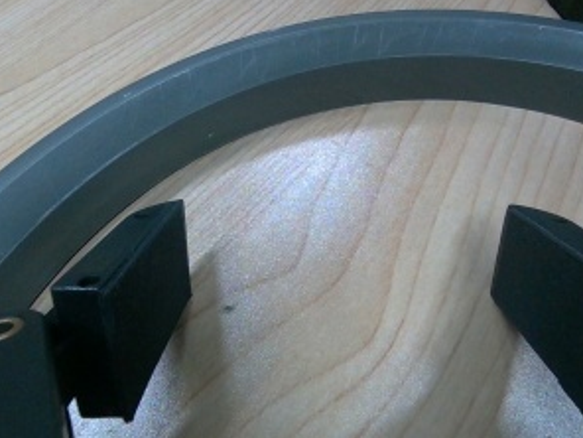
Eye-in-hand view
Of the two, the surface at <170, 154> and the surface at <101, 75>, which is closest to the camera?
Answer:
Looking at the surface at <170, 154> and the surface at <101, 75>, the camera sits closer to the surface at <170, 154>.
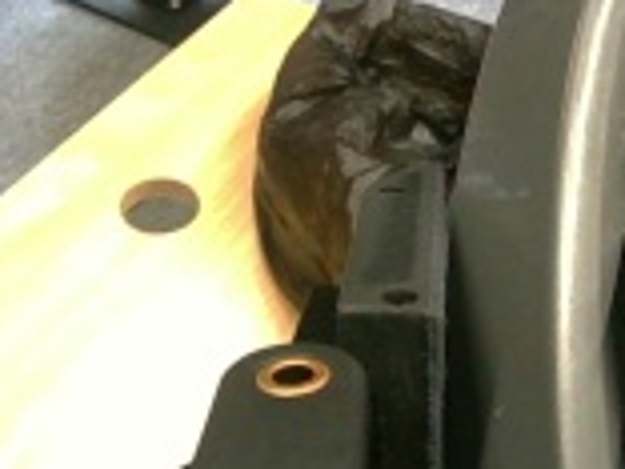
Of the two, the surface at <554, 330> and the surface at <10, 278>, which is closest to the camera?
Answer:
Looking at the surface at <554, 330> and the surface at <10, 278>, the camera sits closer to the surface at <554, 330>.
